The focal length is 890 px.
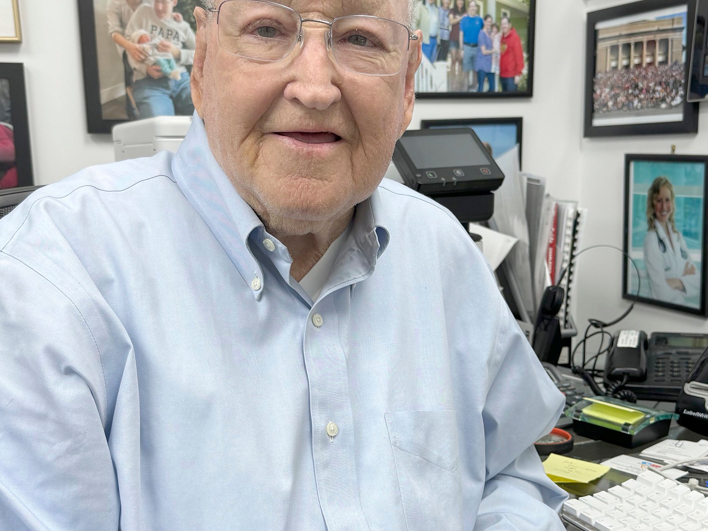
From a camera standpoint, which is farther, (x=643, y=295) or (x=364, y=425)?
(x=643, y=295)

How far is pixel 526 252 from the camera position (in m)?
2.00

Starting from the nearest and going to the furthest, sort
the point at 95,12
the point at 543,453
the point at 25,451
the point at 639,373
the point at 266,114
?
the point at 25,451 < the point at 266,114 < the point at 543,453 < the point at 639,373 < the point at 95,12

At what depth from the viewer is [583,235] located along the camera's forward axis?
2491mm

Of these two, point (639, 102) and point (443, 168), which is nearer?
point (443, 168)

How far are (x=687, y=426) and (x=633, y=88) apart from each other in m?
1.06

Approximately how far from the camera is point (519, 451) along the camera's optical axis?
3.73ft

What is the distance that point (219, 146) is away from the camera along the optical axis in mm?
950

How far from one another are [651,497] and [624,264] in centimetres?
123

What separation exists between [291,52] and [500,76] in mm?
1608

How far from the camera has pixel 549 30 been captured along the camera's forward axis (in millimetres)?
2460

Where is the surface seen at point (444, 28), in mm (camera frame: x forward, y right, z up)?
(2362, 235, 609)

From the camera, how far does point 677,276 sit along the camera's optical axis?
6.94 feet

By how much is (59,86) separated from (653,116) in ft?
4.58

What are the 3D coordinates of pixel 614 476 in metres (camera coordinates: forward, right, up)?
(1.32, 0.40, -0.32)

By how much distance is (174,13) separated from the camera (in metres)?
2.11

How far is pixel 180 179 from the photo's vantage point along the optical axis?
963mm

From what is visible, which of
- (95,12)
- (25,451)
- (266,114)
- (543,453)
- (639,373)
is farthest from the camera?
(95,12)

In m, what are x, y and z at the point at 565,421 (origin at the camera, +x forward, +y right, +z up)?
(1.57, 0.38, -0.28)

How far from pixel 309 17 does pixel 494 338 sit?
45 centimetres

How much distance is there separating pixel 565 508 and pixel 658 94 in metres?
1.30

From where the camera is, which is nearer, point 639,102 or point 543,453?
point 543,453

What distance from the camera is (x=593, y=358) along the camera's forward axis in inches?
87.8
